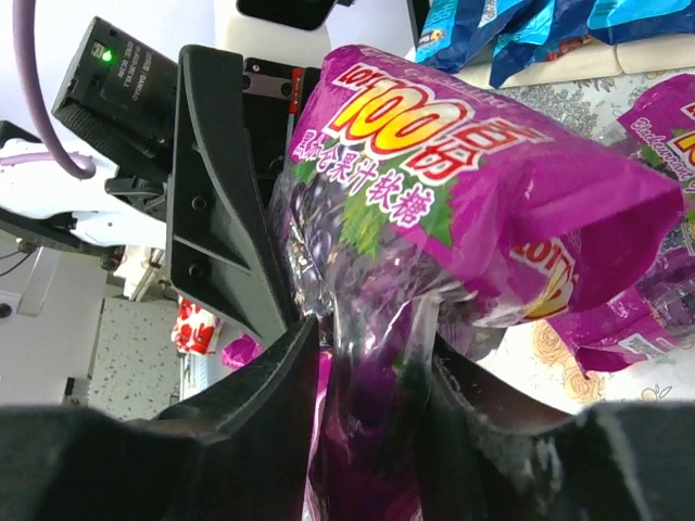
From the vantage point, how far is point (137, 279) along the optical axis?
140.5 centimetres

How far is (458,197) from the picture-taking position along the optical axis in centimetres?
10.4

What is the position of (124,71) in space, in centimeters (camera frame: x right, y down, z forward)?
(-11.2, -9.5, 23.9)

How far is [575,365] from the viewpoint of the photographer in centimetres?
33.7

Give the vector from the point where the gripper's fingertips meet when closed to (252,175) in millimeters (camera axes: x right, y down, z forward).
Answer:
(-40, -52, 30)

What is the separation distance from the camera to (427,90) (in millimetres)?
136

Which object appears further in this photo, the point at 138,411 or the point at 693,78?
the point at 138,411

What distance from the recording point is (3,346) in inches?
82.39

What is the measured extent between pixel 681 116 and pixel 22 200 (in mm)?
551

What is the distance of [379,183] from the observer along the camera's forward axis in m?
0.121

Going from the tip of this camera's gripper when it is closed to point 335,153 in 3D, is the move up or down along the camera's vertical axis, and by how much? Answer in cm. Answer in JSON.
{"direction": "up", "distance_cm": 5.2}

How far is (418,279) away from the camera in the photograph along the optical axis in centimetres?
10.4

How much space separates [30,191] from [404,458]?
0.479 meters

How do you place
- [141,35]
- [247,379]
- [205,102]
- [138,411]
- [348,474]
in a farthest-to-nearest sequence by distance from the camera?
1. [138,411]
2. [141,35]
3. [205,102]
4. [348,474]
5. [247,379]

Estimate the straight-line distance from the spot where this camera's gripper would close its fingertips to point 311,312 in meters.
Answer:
0.017

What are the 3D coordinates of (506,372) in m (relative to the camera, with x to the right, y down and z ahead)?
(0.131, 0.092, 0.380)

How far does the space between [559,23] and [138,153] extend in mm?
322

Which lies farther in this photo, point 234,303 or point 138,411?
point 138,411

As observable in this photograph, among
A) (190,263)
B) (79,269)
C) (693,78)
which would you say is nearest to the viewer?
(190,263)

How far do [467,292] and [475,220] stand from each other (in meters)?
0.017

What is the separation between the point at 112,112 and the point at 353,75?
14.8 cm

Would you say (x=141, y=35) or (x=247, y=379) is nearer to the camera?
(x=247, y=379)

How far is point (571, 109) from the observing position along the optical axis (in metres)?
0.409

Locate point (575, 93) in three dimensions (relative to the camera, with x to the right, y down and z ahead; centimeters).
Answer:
(20.3, -14.9, 41.2)

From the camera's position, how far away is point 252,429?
0.199ft

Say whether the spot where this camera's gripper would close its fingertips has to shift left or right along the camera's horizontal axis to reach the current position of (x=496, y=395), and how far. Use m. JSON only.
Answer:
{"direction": "right", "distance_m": 0.021}
